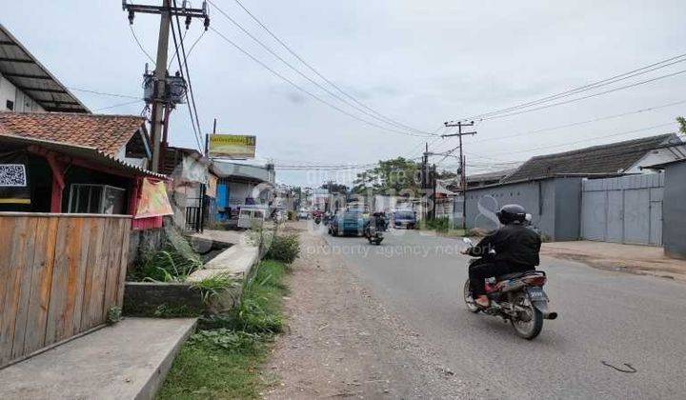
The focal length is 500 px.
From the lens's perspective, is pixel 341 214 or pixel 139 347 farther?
pixel 341 214

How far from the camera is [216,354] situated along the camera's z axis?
5164mm

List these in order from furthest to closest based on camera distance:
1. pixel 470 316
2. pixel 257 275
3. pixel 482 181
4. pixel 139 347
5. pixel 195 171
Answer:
1. pixel 482 181
2. pixel 195 171
3. pixel 257 275
4. pixel 470 316
5. pixel 139 347

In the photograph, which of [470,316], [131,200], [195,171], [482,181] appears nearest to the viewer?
[470,316]

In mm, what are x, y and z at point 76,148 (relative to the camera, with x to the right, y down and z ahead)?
(-3984, -777, 7547)

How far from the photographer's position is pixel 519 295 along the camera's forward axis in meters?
6.53

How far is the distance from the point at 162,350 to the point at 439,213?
2096 inches

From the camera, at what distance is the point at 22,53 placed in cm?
1441

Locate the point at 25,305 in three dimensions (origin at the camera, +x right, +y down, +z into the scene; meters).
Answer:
(-2.55, 0.85, 4.05)

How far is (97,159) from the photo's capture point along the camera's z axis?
890 cm

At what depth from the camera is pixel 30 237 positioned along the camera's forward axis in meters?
4.06

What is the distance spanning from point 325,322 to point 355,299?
6.46ft

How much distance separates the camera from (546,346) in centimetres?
594

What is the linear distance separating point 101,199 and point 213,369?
7.68m

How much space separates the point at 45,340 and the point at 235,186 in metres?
40.0

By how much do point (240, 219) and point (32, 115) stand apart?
679 inches

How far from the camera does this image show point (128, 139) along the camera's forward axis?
1199cm

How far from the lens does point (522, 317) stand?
251 inches

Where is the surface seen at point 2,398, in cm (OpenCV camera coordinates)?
(-227, 132, 336)

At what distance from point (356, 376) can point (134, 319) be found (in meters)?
2.75

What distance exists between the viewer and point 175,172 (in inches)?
932

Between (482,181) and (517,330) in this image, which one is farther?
(482,181)

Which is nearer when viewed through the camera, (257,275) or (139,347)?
(139,347)
